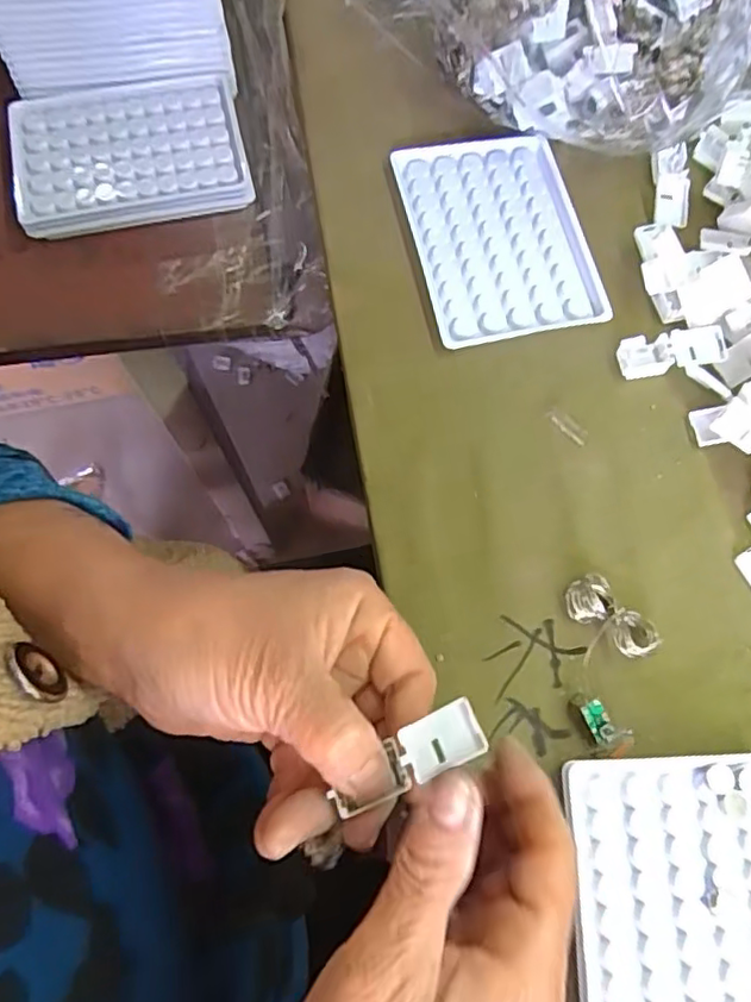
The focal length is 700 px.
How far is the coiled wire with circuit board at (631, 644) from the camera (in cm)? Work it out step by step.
Endpoints: (596, 574), (609, 753)
Physical size ≈ 8.1 cm
Size in pixels = sqrt((609 - 596)^2 + (753 - 574)^2) = 179 px
Distance = focal length * physical size / size in pixels = 700 * 8.1 / 179 = 31.7 cm
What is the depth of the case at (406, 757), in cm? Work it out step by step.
Endpoints: (327, 798), (479, 722)
Physical size ≈ 5.8 cm
Size in pixels = sqrt((479 - 327)^2 + (798 - 722)^2) = 170 px
Distance = focal length * physical size / size in pixels = 700 * 5.8 / 170 = 23.9 cm
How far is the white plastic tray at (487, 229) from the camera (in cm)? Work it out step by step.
Endpoints: (472, 140), (526, 336)
Physical size ≈ 11.2 cm
Size in pixels = sqrt((526 - 472)^2 + (336 - 140)^2) = 203 px
Distance = focal length * physical size / size in pixels = 700 * 11.2 / 203 = 38.6 cm
